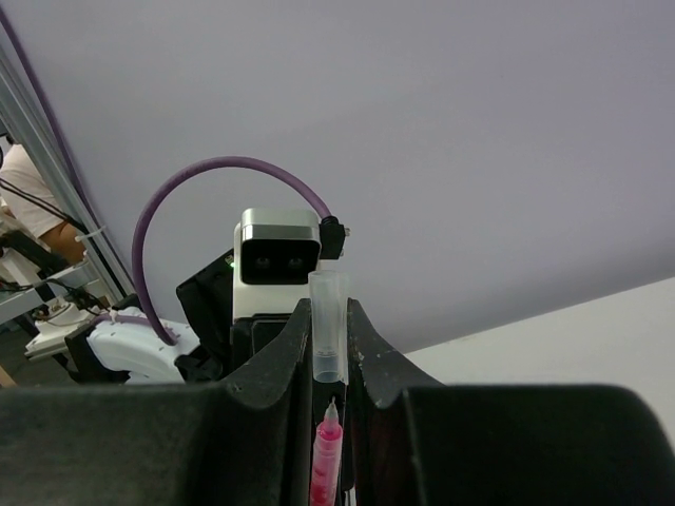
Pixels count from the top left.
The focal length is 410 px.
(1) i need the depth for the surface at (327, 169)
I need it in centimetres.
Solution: 62.7 centimetres
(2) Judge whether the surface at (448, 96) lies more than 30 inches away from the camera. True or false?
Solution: false
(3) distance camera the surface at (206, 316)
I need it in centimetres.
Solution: 29.3 centimetres
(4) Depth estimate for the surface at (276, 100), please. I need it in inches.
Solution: 23.0 inches
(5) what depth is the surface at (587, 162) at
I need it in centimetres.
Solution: 63.3 centimetres
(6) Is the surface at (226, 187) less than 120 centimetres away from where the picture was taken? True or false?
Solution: true
